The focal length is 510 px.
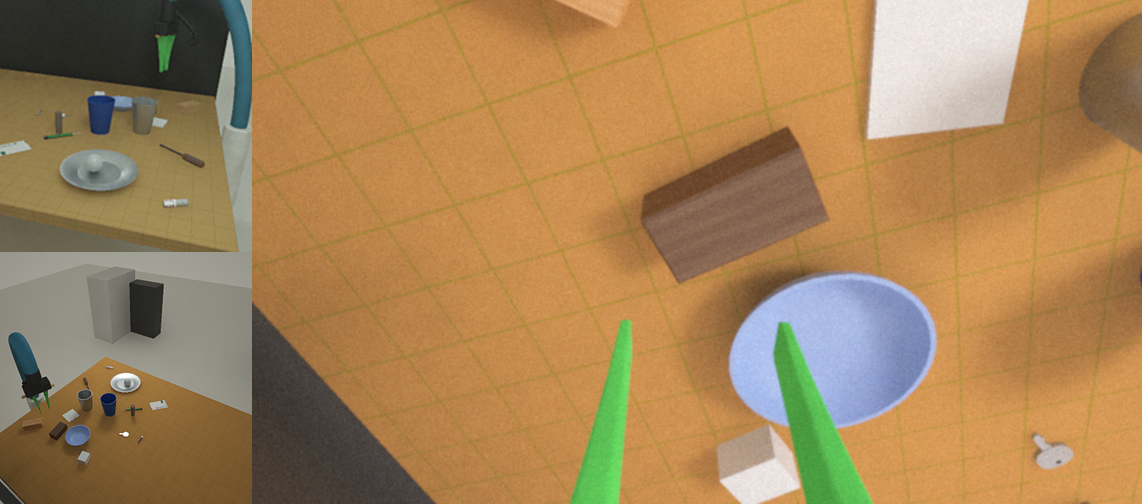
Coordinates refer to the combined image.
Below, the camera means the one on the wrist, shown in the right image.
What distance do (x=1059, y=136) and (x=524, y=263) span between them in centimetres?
28.2

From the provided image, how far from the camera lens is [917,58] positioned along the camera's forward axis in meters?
0.232

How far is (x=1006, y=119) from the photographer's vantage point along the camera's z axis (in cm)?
25.1

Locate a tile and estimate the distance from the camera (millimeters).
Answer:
[944, 55], 231 millimeters

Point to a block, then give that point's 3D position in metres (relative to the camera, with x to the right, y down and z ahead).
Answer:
(733, 207), at (0.016, -0.020, 0.233)

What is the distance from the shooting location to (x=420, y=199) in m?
0.261

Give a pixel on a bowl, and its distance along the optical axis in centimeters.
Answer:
[838, 344], 31.4 centimeters

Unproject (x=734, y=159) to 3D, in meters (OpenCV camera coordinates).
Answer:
(0.018, -0.044, 0.245)

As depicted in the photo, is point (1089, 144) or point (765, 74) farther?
point (1089, 144)

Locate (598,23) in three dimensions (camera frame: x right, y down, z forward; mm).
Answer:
(-43, -100, 223)

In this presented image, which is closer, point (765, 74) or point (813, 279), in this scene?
point (765, 74)

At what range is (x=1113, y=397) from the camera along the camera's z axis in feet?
1.148

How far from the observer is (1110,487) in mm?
400

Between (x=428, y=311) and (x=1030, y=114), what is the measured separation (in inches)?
13.28

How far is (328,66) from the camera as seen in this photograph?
8.94 inches

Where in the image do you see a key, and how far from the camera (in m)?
(1051, 453), 0.372 m

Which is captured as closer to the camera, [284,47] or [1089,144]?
[284,47]

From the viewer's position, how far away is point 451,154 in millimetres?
250

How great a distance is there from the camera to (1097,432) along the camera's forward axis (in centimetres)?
36.8

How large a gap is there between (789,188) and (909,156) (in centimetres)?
7.4

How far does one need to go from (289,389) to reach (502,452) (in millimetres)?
145
